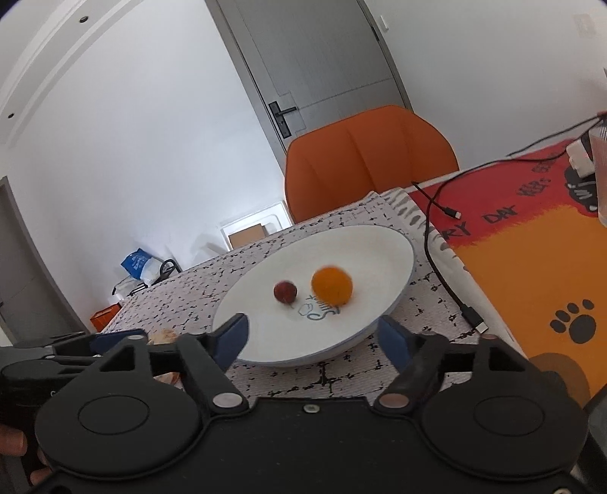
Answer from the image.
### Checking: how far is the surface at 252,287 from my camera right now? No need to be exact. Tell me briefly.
0.32 m.

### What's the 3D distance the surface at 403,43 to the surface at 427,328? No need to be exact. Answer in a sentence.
It's about 1.50 m.

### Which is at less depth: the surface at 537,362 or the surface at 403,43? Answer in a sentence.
The surface at 537,362 is nearer the lens.

